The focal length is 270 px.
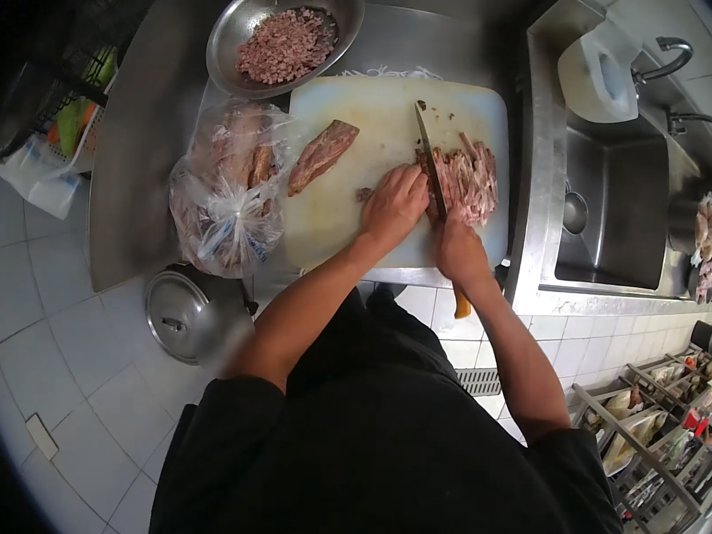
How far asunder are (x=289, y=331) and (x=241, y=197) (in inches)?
8.25

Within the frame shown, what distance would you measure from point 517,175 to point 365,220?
0.281 meters

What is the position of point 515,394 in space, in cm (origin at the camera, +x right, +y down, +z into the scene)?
(20.4, 16.8, 28.3)

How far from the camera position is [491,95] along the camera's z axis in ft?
1.266

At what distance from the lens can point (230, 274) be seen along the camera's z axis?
1.302ft

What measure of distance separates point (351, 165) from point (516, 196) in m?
0.290

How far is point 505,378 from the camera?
0.304 meters

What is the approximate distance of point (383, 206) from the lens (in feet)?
1.265

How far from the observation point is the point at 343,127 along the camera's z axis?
378 mm

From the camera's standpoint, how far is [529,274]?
1.282 feet

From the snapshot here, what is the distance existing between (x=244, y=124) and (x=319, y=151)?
135 millimetres

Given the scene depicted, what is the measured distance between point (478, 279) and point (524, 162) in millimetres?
235

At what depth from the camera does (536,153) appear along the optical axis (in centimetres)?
34.5

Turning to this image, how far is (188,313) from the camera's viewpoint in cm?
84.8

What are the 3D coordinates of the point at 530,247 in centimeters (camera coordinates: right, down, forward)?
(28.4, -3.3, 38.2)

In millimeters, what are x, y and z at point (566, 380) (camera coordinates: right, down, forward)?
(1403, 775, 1321)

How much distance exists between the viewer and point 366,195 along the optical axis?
43.3 centimetres
